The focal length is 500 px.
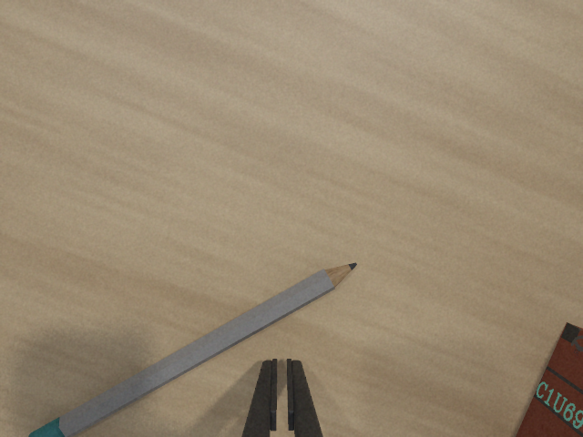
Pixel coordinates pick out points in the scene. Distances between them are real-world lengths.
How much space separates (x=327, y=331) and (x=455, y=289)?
0.148ft

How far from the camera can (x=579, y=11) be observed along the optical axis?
0.523 ft

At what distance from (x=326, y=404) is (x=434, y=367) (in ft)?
0.128

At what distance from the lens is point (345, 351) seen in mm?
166

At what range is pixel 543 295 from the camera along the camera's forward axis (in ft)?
0.556

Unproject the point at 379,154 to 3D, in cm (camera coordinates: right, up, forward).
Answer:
(2.8, 2.1, 16.0)

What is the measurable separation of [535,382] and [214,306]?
114 millimetres

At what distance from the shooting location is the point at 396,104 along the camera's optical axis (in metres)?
0.158

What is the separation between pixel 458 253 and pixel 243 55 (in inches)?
3.72

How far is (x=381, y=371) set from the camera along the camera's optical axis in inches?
6.62

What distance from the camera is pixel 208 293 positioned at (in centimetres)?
16.1

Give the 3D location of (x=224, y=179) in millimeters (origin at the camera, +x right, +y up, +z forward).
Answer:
(-21, 12, 157)

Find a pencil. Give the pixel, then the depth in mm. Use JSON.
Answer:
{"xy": [195, 353], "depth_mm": 155}

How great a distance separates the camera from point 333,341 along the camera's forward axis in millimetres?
166

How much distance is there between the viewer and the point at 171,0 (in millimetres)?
150
